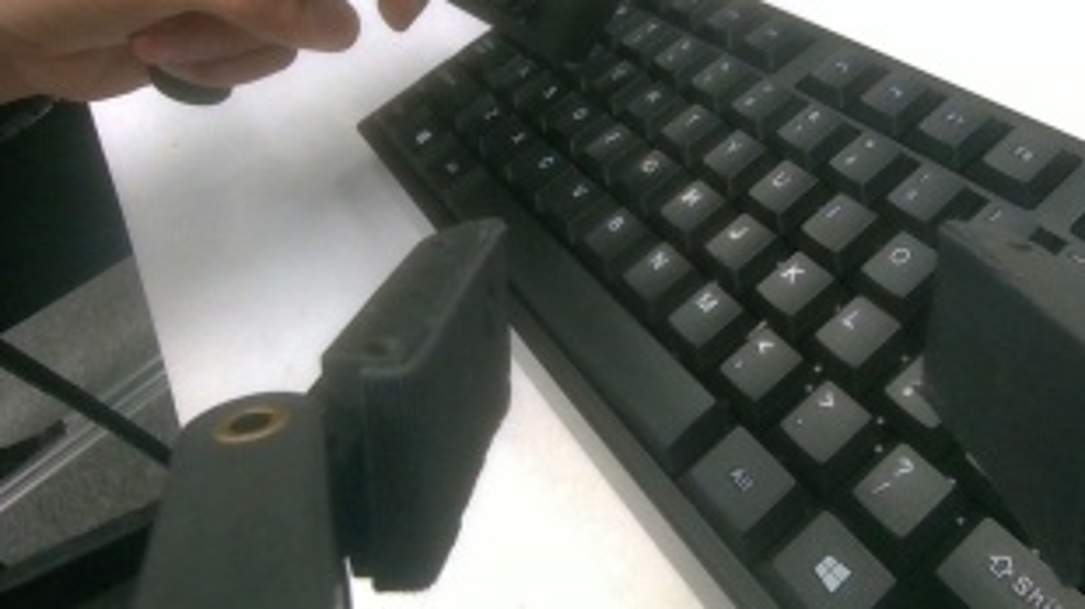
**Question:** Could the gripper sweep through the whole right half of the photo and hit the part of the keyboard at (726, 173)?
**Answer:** yes

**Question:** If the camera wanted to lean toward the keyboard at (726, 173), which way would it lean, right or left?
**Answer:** right

